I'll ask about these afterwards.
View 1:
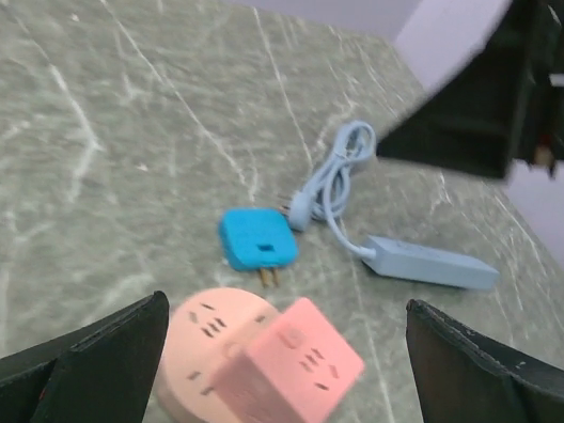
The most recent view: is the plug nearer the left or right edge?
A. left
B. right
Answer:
B.
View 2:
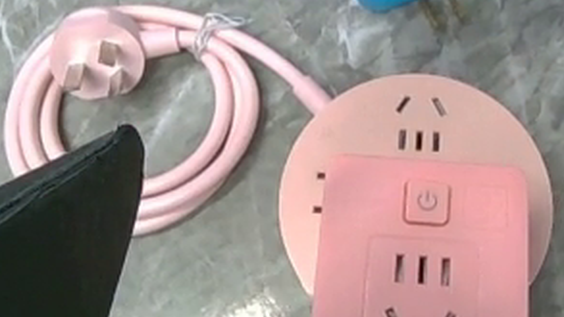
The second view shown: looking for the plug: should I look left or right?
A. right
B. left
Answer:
B.
